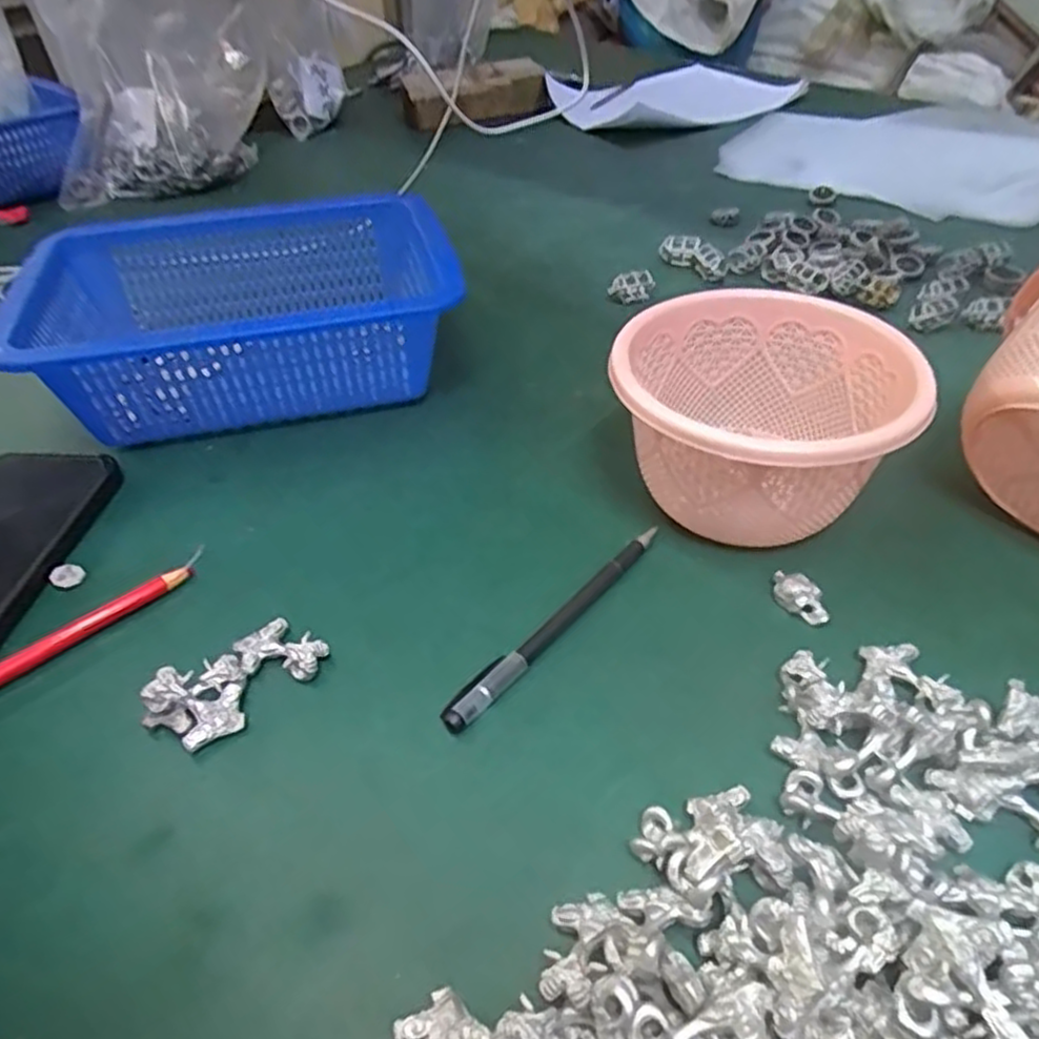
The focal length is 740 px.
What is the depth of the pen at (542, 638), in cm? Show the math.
Edges: (445, 727), (656, 526)
Real size parallel to the image plane ≈ 13.7 cm
Size in pixels = √((656 - 445)² + (727 - 526)²) = 291 px
Distance from the camera = focal length · real size / size in pixels = 740 · 13.7 / 291 = 34.8 cm
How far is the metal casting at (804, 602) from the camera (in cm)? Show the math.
Edges: (772, 582), (829, 616)
Real size parallel to the image plane ≈ 3.2 cm
Size in pixels = √((829 - 772)² + (616 - 582)²) = 66 px
Distance from the camera = focal length · real size / size in pixels = 740 · 3.2 / 66 = 35.9 cm
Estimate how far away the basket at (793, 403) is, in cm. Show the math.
Edges: (613, 392), (938, 392)
Real size parallel to the image plane ≈ 17.0 cm
Size in pixels = 938 - 613 = 325 px
Distance from the camera = focal length · real size / size in pixels = 740 · 17.0 / 325 = 38.7 cm
